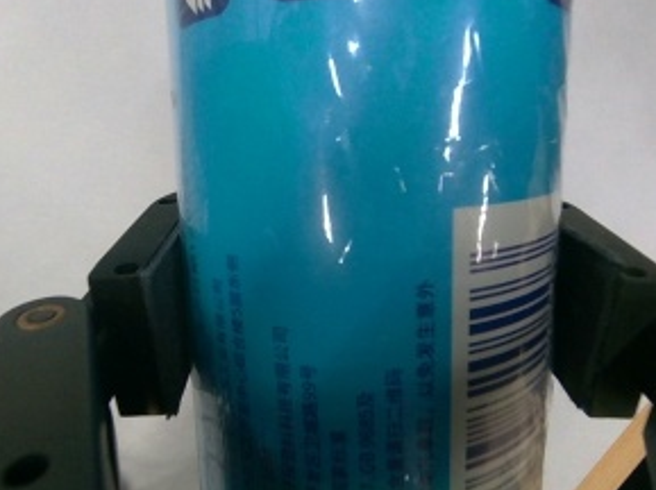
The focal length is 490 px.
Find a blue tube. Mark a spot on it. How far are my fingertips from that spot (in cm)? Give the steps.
Where the fingertips would meet: at (348, 214), depth ≈ 10.8 cm
Blue tube: at (371, 71), depth ≈ 6.0 cm
Ahead = object depth - fingertip depth = 6.0 - 10.8 = -4.8 cm
Right of the fingertips ≈ 0.1 cm
Down from the fingertips ≈ -1.5 cm
Distance = √(ahead² + right² + down²) = √((-4.8)² + 0.1² + (-1.5)²) = 5.0 cm
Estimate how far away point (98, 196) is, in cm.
18.3
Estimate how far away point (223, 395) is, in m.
0.077
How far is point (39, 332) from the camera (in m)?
0.069
